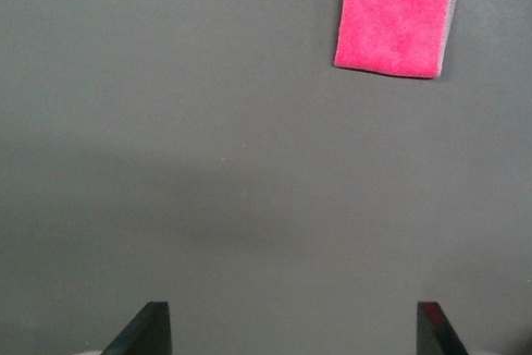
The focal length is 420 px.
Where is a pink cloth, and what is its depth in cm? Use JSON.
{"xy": [398, 3], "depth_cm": 45.9}
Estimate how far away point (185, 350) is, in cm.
58.6
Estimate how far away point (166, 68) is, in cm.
50.7
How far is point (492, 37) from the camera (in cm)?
47.2
